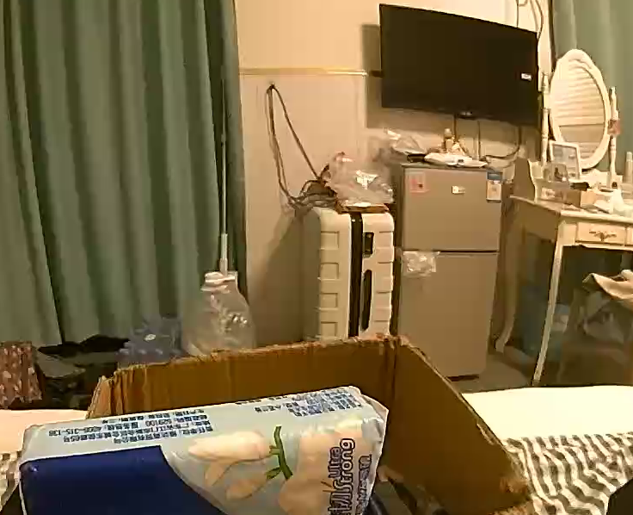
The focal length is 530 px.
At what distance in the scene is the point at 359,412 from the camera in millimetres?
106

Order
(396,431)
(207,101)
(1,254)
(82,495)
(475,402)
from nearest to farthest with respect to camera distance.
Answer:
(82,495) → (396,431) → (475,402) → (1,254) → (207,101)

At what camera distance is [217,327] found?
5.373 feet

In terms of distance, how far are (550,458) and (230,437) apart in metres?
0.54

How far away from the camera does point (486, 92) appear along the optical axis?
210.1cm

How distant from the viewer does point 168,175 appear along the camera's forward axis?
6.758 ft

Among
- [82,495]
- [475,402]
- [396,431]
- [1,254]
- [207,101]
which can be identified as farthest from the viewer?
[207,101]

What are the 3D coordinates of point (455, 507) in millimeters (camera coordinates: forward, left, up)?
(366, -114, -183)

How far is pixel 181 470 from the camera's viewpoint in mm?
88

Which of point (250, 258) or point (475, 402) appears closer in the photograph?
point (475, 402)

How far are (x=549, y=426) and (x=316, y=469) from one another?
0.59 m

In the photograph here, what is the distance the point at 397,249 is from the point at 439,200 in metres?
0.23

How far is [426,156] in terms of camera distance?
1.88 meters

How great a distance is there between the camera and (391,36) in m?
2.00

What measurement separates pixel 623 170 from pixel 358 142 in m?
1.32

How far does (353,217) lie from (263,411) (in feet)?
5.56

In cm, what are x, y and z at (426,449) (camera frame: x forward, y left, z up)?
(42.1, -9.7, -15.6)

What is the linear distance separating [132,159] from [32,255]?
0.57m

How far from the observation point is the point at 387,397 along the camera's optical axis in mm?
481

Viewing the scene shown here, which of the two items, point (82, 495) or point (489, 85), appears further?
point (489, 85)

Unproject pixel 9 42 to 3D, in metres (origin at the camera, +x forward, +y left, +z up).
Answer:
(1.765, 1.162, 0.930)

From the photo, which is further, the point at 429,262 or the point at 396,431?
the point at 429,262

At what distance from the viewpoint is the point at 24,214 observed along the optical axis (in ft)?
6.29
